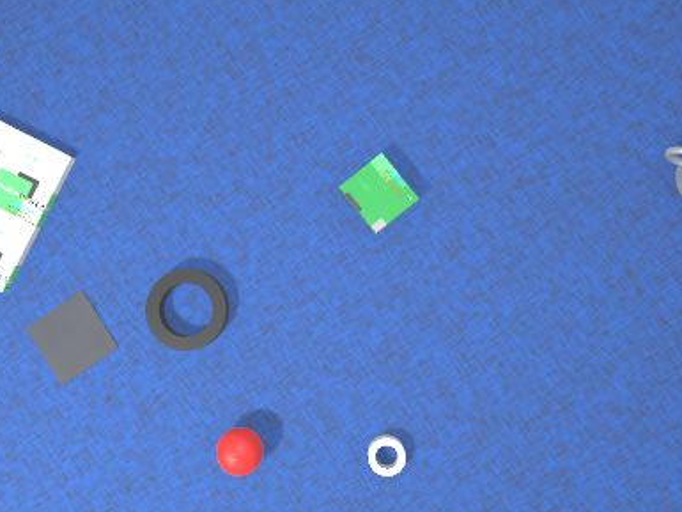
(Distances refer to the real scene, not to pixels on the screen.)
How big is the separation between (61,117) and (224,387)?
0.463 m

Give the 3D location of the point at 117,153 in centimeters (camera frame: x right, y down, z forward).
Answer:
(-32.9, -15.1, 90.9)

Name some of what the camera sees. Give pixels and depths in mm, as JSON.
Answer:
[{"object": "box", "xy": [378, 193], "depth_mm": 872}, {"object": "tile", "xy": [71, 337], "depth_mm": 899}]

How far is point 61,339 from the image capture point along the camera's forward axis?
35.39 inches

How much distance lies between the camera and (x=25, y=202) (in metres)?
0.895

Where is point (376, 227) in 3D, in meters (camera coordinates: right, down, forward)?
(0.047, -0.039, 0.870)

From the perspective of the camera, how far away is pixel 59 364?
89.8 centimetres

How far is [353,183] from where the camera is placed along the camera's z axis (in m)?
0.873

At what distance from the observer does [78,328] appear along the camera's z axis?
0.899 m

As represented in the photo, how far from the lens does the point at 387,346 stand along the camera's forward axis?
890mm

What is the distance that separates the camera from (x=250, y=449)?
32.94 inches

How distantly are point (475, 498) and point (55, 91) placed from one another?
840 mm

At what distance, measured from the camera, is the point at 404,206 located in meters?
0.870
